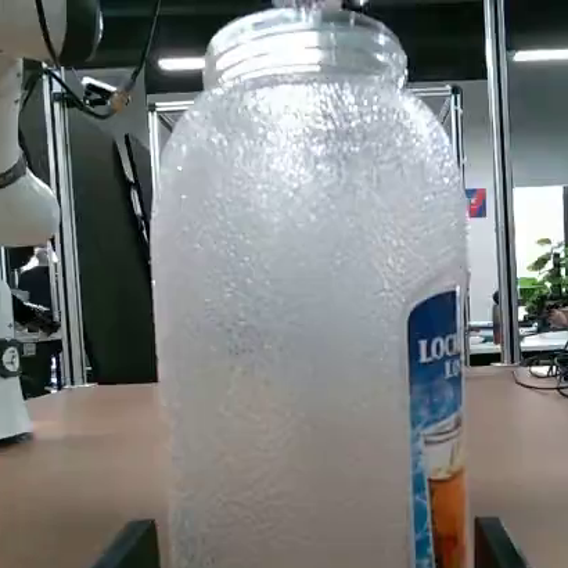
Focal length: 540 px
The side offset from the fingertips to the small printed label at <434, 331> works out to 29 millimeters right.
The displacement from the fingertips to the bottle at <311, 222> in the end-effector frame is 0 millimeters left, 83 millimeters up and 27 millimeters back.
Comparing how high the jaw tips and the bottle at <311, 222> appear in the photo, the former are lower.
